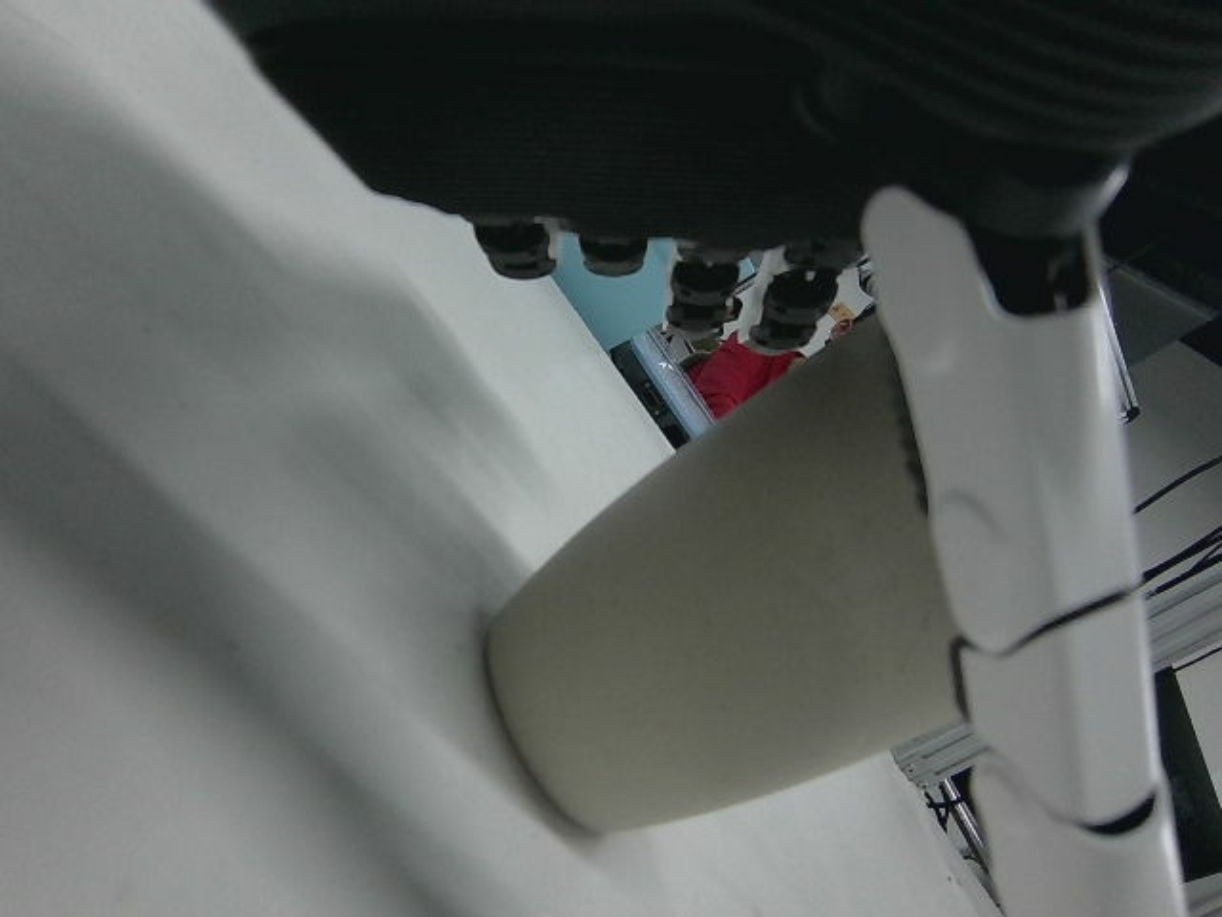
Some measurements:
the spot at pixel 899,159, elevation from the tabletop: 97 millimeters.
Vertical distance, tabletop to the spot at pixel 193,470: 0 millimeters.
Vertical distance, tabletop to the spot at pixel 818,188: 92 millimeters.
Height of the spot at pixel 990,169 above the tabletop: 101 millimeters.
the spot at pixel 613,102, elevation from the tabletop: 79 millimeters.
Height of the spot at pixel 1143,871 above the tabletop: 86 millimeters.
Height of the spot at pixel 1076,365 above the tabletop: 101 millimeters.
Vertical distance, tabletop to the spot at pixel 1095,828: 83 millimeters.
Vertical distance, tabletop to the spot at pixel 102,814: 0 millimeters.
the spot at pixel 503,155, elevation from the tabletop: 68 millimeters.
